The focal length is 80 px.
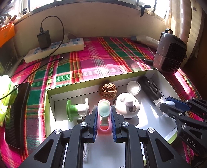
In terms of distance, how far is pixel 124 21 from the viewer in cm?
34.6

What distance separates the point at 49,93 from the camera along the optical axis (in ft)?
0.389

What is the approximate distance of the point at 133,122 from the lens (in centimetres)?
12.6

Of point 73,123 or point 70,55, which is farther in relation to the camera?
point 70,55

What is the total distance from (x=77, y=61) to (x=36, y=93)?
0.137m

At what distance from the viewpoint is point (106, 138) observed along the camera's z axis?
0.108 m

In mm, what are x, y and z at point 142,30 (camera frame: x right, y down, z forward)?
(235, -330, 395)

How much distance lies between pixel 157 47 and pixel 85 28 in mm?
323

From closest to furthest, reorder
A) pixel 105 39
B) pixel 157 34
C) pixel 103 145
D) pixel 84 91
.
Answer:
pixel 103 145 < pixel 84 91 < pixel 105 39 < pixel 157 34

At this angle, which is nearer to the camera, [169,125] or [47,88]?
[169,125]

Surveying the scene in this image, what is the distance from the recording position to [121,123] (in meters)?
0.076

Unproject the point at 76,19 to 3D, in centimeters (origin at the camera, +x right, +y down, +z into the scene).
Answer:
(-12.4, -29.5, 28.5)

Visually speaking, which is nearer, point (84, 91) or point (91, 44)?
point (84, 91)

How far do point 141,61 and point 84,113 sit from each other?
0.244 metres

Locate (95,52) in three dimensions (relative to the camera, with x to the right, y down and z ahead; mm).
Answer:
(-27, -105, 266)

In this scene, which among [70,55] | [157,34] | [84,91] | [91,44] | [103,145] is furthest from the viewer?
[157,34]

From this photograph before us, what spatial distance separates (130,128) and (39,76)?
0.778 ft

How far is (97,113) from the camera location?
0.329 ft

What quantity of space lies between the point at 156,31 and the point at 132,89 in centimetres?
55.1

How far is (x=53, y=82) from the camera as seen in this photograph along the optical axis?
0.170m

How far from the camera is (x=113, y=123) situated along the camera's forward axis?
0.256 feet

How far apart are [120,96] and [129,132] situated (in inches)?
3.09

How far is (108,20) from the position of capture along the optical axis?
12.91 inches
